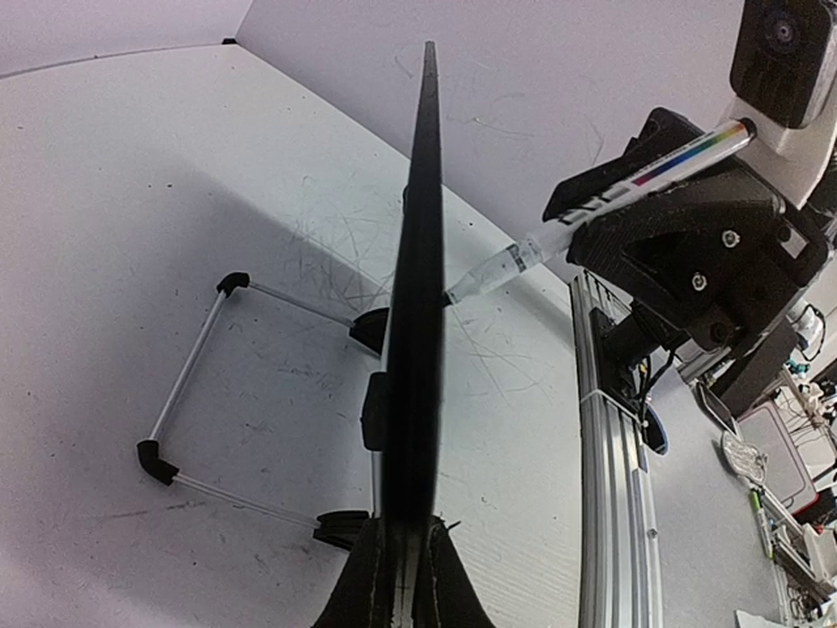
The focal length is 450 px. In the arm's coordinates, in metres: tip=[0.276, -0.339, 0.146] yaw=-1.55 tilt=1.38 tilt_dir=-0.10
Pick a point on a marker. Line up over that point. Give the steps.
Marker: at (722, 143)
Going straight down, the gripper lands at: (249, 614)
Error right in the picture ≈ 0.056 m
Error up in the picture ≈ 0.086 m
Picture right, in the arm's axes = (cos(yaw), sin(yaw)) = (cos(-1.55), sin(-1.55)) = (0.021, -1.000)
Picture up, in the arm's axes = (-sin(yaw), cos(yaw)) = (1.000, 0.021)
Move = error right · picture right + error up · picture up = 0.056 · (0.021, -1.000) + 0.086 · (1.000, 0.021) = (0.087, -0.054) m
Target = tip + move = (0.276, -0.339) + (0.087, -0.054) = (0.363, -0.393) m
Distance to move = √(0.087² + (-0.054)²) = 0.102 m
Lined up already (within 0.02 m)? 0.102 ≥ 0.02, so no
